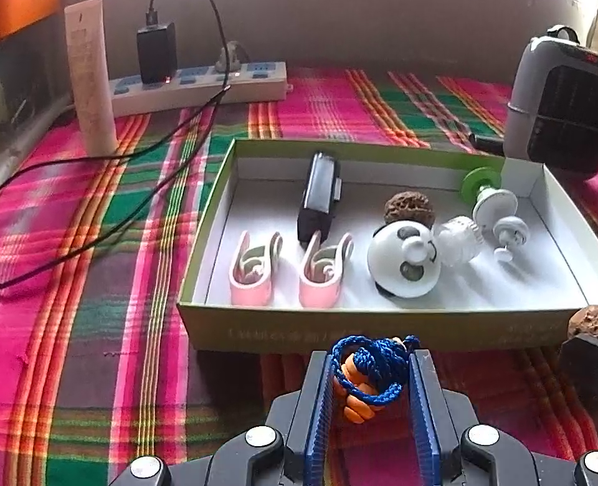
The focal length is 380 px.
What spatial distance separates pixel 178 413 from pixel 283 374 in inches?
2.08

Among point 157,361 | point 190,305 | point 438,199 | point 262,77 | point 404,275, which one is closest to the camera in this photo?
point 190,305

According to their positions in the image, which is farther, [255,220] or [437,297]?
[255,220]

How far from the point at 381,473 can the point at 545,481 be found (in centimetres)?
9.4

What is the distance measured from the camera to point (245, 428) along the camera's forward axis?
0.15 m

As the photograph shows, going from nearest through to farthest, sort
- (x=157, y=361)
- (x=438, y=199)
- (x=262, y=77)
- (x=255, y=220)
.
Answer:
1. (x=157, y=361)
2. (x=255, y=220)
3. (x=438, y=199)
4. (x=262, y=77)

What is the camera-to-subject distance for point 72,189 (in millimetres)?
285

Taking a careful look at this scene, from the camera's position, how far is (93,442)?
142mm

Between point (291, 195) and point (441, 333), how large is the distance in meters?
0.15

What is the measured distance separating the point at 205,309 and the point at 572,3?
31.07 inches

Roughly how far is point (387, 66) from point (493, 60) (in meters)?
0.20

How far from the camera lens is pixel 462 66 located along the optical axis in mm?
555

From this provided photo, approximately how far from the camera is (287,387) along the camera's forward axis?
165 millimetres

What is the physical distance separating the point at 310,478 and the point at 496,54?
68.9cm

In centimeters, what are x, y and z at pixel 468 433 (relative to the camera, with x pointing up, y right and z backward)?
(-4.2, 3.5, -7.0)

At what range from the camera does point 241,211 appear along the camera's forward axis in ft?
0.83

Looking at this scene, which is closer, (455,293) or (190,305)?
(190,305)

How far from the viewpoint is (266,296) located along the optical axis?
19.2cm

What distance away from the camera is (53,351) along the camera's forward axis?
175 mm

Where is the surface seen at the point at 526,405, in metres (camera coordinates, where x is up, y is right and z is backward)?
(-0.079, 0.108, -0.150)

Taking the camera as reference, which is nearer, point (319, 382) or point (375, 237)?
point (319, 382)

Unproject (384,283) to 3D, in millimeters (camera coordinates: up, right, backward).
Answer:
(-21, 45, -199)

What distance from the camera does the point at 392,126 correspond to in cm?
36.4
